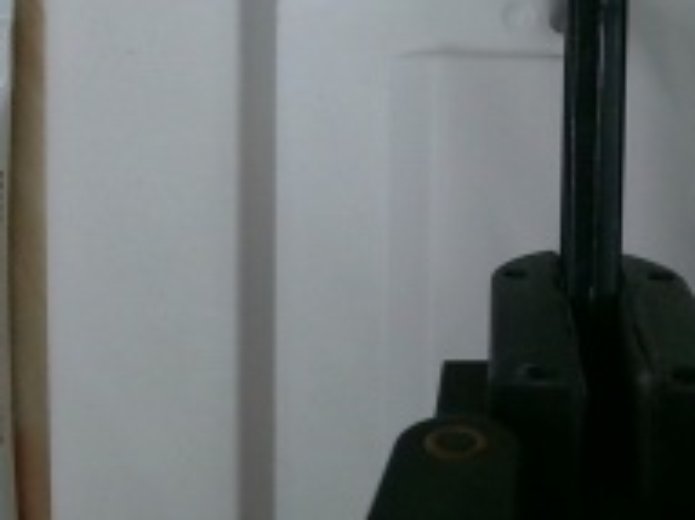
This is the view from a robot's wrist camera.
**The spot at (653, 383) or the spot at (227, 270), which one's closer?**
the spot at (653, 383)

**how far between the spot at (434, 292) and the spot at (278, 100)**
0.043 m

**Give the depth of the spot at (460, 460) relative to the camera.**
0.070 m

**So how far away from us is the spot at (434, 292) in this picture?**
0.130 m

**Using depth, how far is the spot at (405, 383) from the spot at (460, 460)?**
0.065 m

